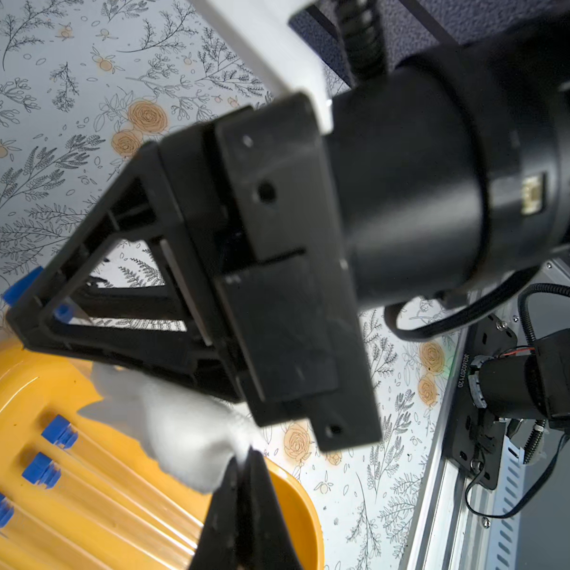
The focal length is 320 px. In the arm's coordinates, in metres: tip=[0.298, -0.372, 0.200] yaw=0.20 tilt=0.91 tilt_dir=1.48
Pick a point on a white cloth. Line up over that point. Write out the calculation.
White cloth: pixel (194, 442)
Where the gripper would land: (160, 439)
Error right in the picture ≈ -0.015 m, after correcting for the viewing angle (in raw pixels, the point is right of the landing spot)
Error up in the picture ≈ 0.006 m
Picture right, in the arm's axes = (cos(yaw), sin(yaw)) = (cos(0.20), sin(0.20)) = (0.980, 0.199)
Picture up, in the arm's axes = (-sin(yaw), cos(yaw)) = (-0.199, 0.980)
Move = error right × picture right + error up × picture up = -0.015 × (0.980, 0.199) + 0.006 × (-0.199, 0.980) = (-0.016, 0.003) m
Target = tip + move = (0.298, -0.372) + (-0.016, 0.003) = (0.282, -0.369) m
Distance to move = √((-0.016)² + 0.003²) = 0.016 m
Lined up already (within 0.02 m)? 0.016 < 0.02, so yes
